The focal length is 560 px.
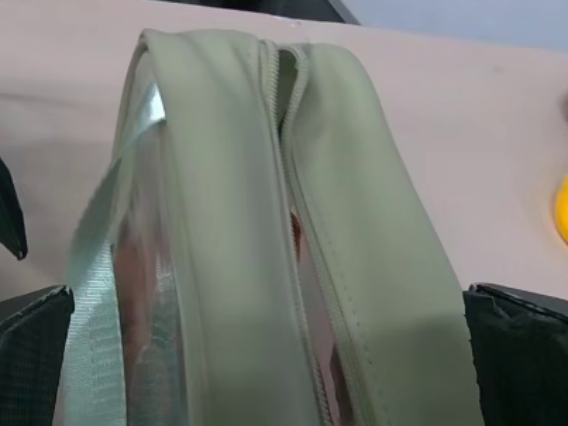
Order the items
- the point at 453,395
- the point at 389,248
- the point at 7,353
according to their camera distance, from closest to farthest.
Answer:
the point at 7,353, the point at 453,395, the point at 389,248

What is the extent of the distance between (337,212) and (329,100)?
44 mm

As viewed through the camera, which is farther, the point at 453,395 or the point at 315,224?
the point at 315,224

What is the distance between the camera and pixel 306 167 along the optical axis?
157mm

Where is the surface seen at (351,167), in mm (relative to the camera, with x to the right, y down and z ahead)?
(18, -12, 156)

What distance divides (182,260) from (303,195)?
0.151 ft

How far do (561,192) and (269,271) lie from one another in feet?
1.249

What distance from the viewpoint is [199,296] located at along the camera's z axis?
0.108 metres

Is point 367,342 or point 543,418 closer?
point 543,418

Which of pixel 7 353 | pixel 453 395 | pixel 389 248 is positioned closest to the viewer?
pixel 7 353

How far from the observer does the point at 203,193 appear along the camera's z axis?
0.412ft

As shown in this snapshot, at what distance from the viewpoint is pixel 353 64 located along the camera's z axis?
0.600ft

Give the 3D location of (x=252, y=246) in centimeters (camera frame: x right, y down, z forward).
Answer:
(-0.7, 0.7, 11.8)

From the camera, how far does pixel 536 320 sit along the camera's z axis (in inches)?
3.21

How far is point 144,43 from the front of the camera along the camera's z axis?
6.23 inches

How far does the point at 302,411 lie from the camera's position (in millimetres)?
98

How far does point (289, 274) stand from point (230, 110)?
0.050 metres

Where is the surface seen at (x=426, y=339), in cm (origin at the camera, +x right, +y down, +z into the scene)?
(2.6, 2.4, 10.5)

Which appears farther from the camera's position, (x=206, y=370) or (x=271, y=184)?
(x=271, y=184)

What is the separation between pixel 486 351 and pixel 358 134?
85 millimetres

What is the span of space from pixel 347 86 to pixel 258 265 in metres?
0.083

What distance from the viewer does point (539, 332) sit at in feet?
0.262

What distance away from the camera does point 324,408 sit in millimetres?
103
